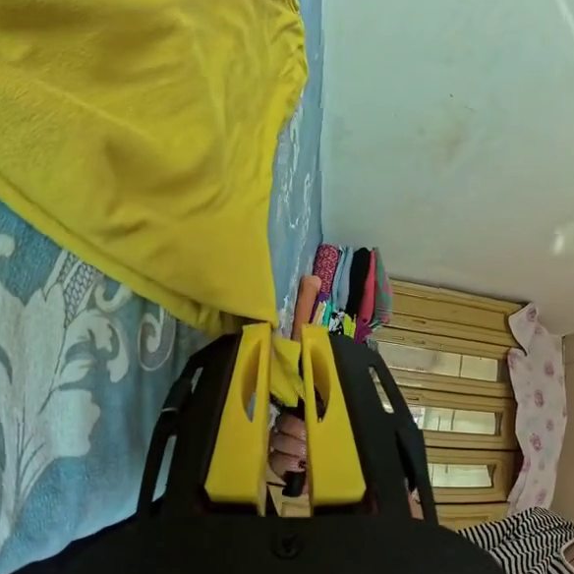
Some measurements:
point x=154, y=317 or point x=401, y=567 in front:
point x=401, y=567
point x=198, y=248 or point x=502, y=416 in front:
point x=198, y=248
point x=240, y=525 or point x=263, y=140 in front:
point x=240, y=525
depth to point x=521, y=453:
153 centimeters
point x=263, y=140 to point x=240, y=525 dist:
38 centimeters
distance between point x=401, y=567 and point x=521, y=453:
278 centimeters
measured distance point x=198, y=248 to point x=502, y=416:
263 centimeters
